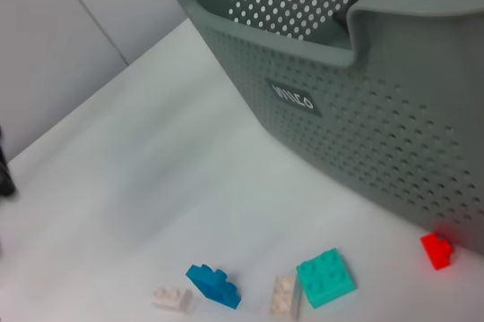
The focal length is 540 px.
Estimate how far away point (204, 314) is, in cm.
41.0
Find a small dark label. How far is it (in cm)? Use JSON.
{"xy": [297, 97], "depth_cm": 35.7}
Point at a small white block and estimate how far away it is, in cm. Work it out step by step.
Position in the image: (169, 299)
Opposite edges: (171, 310), (172, 288)
Apparent span = √((172 − 171)² + (310 − 288)²) = 22 px
Real span ≈ 1.7 cm
Distance = focal length × real span / apparent span = 540 × 1.7 / 22 = 41.7 cm
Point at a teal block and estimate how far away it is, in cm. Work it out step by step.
Position in the image: (324, 276)
Opposite edges: (303, 288), (346, 267)
Apparent span = √((346 − 303)² + (288 − 267)²) = 48 px
Real span ≈ 3.2 cm
Distance = focal length × real span / apparent span = 540 × 3.2 / 48 = 36.0 cm
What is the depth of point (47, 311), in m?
0.513
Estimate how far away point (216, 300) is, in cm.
40.7
